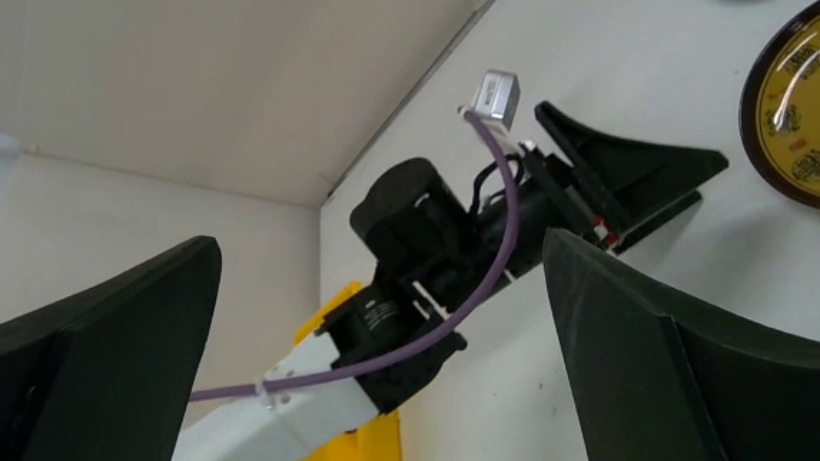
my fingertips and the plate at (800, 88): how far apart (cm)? Something like 37.2 cm.
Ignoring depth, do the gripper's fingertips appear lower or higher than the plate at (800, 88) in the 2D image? In the 2D image, the gripper's fingertips appear lower than the plate at (800, 88).
